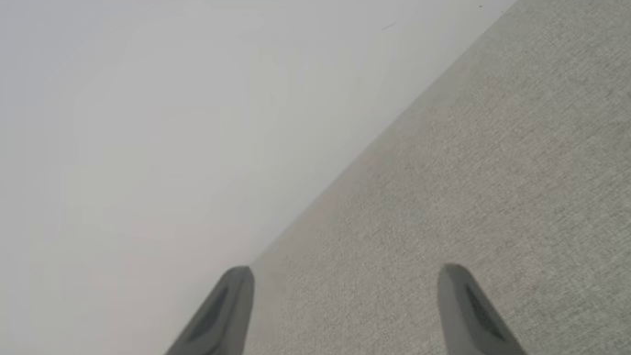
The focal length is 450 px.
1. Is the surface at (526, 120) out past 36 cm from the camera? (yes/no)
no
